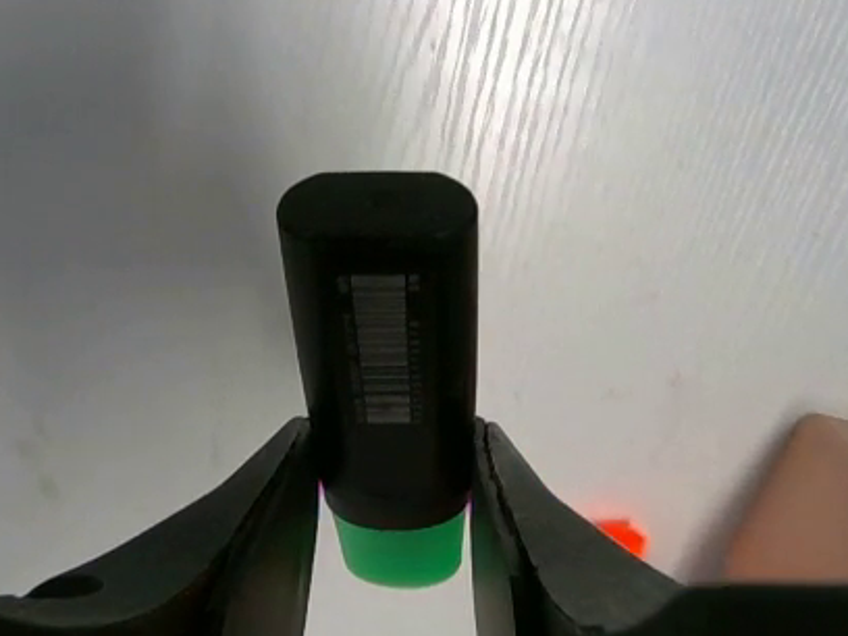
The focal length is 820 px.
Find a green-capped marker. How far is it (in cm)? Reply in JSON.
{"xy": [377, 244], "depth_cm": 9.6}
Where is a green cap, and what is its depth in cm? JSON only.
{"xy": [404, 560], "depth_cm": 15.3}
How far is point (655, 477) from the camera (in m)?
0.282
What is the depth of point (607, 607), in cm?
6.8
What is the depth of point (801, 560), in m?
0.264
